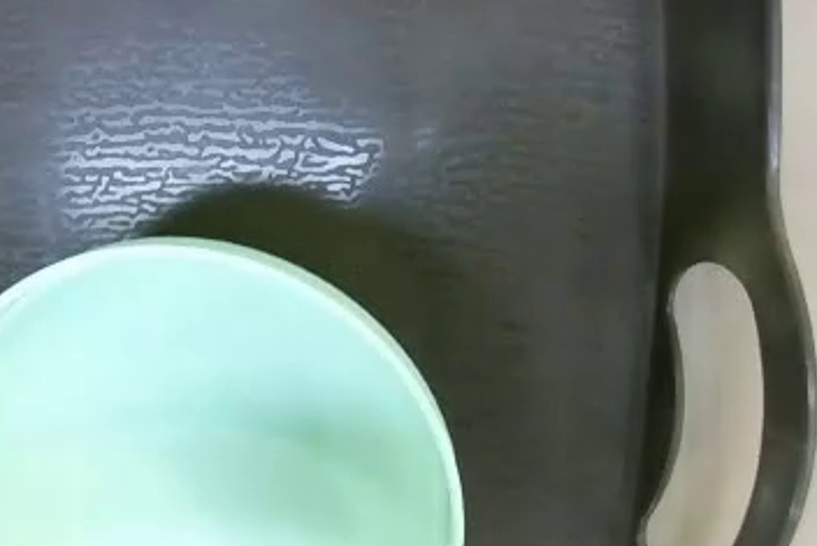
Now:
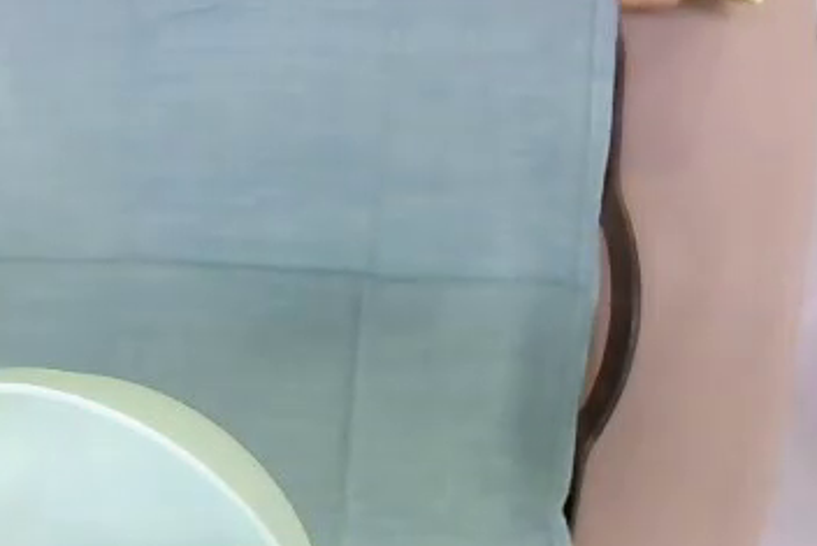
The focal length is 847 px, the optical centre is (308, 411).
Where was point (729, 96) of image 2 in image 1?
out of view
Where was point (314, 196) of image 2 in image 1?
hidden
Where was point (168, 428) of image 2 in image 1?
moved
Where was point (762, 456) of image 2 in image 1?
out of view
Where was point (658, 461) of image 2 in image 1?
out of view
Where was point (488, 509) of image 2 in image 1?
out of view
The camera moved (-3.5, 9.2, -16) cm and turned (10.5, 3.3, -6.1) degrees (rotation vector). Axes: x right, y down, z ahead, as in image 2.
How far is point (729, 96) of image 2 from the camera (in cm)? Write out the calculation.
In image 1: out of view, so can't triangulate
Depth by eye ≈ 33.4 cm
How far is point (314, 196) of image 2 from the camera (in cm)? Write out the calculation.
In image 1: hidden, so can't triangulate
Depth by eye ≈ 35.6 cm
